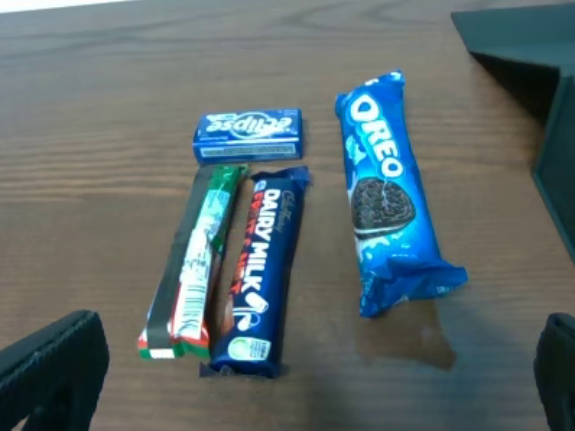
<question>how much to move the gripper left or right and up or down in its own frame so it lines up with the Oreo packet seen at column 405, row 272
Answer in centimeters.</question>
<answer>right by 4.3 cm, then down by 7.3 cm</answer>
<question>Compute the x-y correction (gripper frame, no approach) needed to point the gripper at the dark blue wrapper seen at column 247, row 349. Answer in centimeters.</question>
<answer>left by 3.3 cm, then down by 10.3 cm</answer>
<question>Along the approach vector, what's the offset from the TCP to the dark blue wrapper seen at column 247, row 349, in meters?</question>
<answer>approximately 0.093 m</answer>
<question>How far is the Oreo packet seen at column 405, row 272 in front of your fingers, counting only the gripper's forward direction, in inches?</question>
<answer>approximately 4.5 in</answer>
